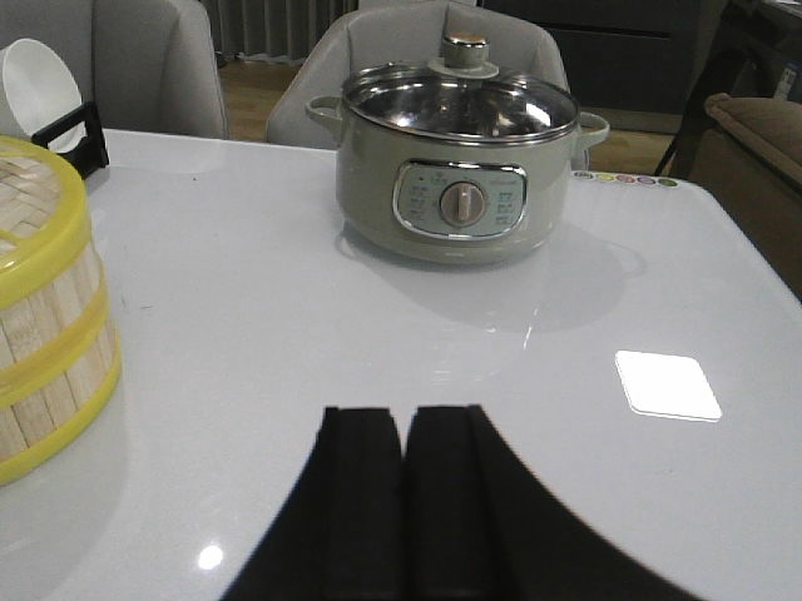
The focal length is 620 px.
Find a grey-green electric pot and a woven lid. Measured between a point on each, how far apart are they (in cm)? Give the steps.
Grey-green electric pot: pixel (458, 144), depth ≈ 52.5 cm
Woven lid: pixel (45, 231), depth ≈ 35.8 cm
Difference across the image ≈ 26.9 cm
Depth difference = 52.5 - 35.8 = 16.7 cm
Straight-line distance = √(difference across the image² + depth difference²) = √(26.9² + 16.7²) = 31.7 cm
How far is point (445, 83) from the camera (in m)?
0.598
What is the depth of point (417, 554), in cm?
8.1
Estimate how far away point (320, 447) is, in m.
0.101
